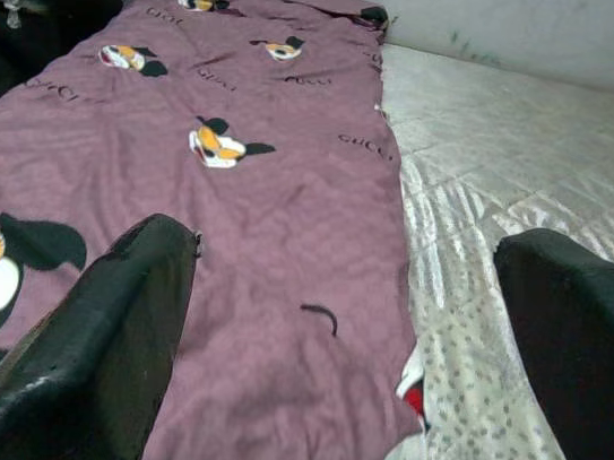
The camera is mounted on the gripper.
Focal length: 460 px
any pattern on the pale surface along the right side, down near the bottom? Yes, it has small dark spots scattered over a light background.
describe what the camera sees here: Two dark gripper fingers reach over a purple cloth with cartoon faces and lettering, spread out beside a shiny pale quilted surface near a light wall.
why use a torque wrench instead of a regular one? It lets you tighten a fastener to a set torque so it isn't left too loose or over-tightened.
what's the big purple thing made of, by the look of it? Soft fabric
the depth at the spot located at (x=481, y=329)? In inches, please. 21 inches.
